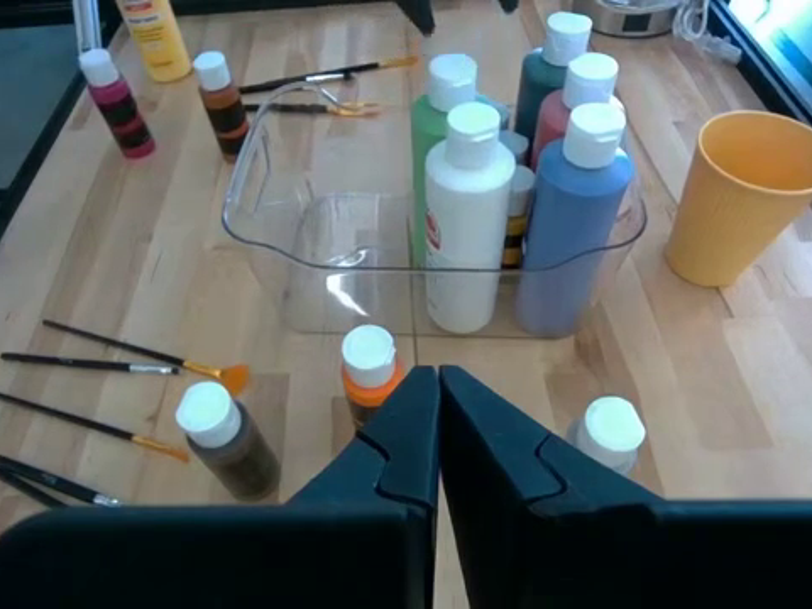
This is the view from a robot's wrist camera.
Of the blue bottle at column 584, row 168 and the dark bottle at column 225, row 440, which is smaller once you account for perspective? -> dark bottle
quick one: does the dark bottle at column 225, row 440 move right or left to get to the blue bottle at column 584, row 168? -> right
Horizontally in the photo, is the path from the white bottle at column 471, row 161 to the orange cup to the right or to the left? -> right
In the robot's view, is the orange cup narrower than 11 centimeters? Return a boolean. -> True
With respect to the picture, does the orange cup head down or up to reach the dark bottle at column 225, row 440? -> down
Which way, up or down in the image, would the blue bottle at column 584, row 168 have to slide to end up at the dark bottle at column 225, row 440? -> down
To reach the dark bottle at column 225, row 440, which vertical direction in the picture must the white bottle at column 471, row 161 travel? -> down
